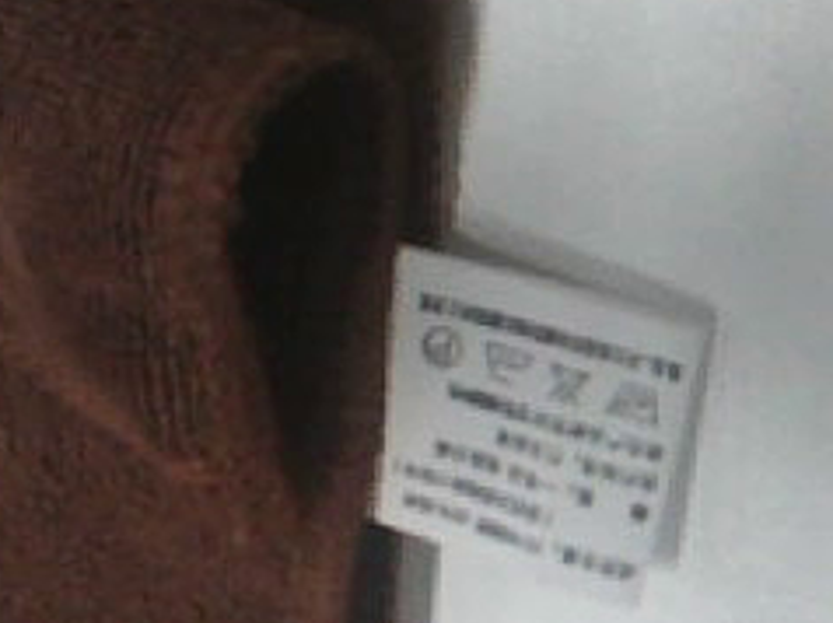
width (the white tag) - 2.5 centimetres
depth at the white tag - 13.9 centimetres
